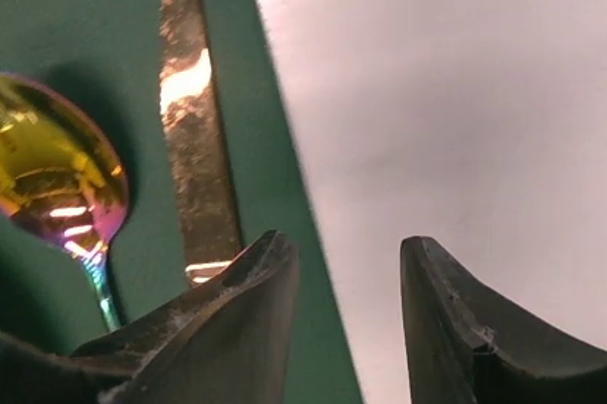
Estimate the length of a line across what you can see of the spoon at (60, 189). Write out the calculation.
True size ~ 3.8 cm
Opposite edges: (19, 226), (110, 145)
Apparent size = sqrt((110 - 19)**2 + (226 - 145)**2) = 122 px
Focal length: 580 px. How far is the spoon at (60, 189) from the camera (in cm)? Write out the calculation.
Depth = focal length * true size / apparent size = 580 * 3.8 / 122 = 18.1 cm
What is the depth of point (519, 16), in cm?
20.0
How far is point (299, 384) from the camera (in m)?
0.22
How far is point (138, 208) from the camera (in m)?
0.20
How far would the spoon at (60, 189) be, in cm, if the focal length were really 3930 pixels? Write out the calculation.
Depth = focal length * true size / apparent size = 3930 * 3.8 / 122 = 122.4 cm
